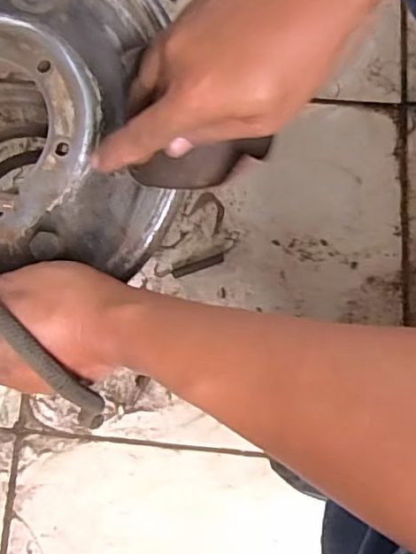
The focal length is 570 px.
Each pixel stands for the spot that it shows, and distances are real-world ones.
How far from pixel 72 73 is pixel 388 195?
0.431 meters

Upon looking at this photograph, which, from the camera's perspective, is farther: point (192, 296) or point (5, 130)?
point (192, 296)

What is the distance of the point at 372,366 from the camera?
0.749ft

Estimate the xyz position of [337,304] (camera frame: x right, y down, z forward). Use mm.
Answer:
(140, 27, 645)

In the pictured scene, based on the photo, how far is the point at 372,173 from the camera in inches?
26.39

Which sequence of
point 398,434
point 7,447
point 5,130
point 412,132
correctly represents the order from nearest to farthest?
point 398,434
point 5,130
point 7,447
point 412,132

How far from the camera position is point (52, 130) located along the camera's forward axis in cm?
35.2

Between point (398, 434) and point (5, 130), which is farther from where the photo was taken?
point (5, 130)

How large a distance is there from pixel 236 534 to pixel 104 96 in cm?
46.8

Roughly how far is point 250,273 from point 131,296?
0.355 metres

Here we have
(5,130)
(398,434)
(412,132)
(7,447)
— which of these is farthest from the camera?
(412,132)

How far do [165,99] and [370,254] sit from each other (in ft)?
1.407

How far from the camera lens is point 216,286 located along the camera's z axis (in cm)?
64.1

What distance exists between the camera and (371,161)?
67.3 cm

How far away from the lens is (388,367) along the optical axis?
0.226 meters

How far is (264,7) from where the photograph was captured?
0.252 metres

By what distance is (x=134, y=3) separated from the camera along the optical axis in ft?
1.119

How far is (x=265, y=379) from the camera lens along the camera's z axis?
0.243 m

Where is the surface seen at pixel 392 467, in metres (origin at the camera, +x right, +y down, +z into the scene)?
(0.062, 0.064, 0.208)

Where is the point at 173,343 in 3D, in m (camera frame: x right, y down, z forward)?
(-0.017, 0.030, 0.274)

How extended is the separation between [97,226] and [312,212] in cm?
36.4

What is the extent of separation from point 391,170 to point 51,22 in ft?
1.469
